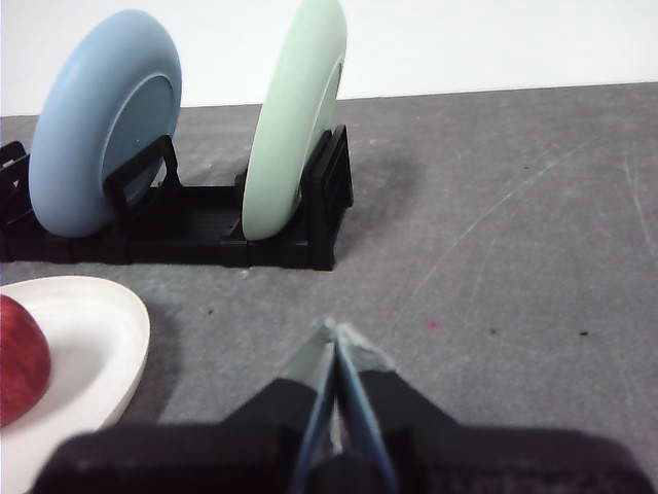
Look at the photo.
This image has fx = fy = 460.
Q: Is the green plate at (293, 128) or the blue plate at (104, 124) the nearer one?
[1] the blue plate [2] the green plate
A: 2
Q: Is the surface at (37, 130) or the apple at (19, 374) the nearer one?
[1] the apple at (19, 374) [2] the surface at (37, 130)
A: 1
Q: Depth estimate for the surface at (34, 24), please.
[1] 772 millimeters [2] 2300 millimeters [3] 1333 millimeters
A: 1
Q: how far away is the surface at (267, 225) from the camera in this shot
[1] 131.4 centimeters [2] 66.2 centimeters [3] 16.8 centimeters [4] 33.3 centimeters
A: 4
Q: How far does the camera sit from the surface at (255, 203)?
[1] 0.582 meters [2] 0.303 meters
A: 2
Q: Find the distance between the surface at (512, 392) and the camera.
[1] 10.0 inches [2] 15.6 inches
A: 1
